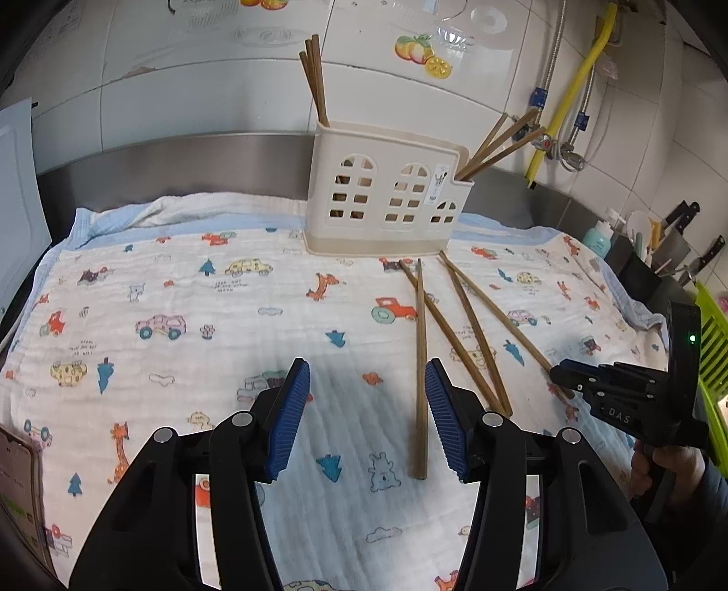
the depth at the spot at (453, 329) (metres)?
0.263m.
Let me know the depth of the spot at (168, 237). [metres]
0.282m.
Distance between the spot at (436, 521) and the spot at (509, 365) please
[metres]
0.162m.
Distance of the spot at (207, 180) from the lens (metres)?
0.317m.
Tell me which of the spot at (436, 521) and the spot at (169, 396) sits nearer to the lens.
The spot at (436, 521).
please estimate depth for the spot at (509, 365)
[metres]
0.239m.
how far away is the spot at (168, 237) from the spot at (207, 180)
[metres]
0.097m.
